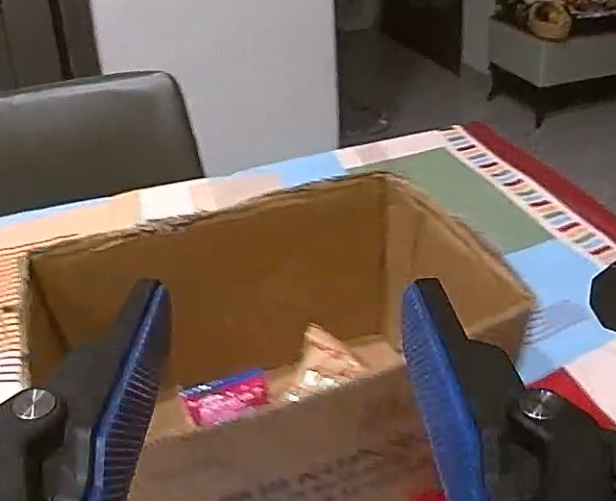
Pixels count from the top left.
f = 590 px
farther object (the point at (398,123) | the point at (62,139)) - the point at (398,123)
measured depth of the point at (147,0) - 122 cm
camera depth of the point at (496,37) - 239 cm
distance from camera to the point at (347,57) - 315 cm
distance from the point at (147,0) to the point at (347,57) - 209 cm
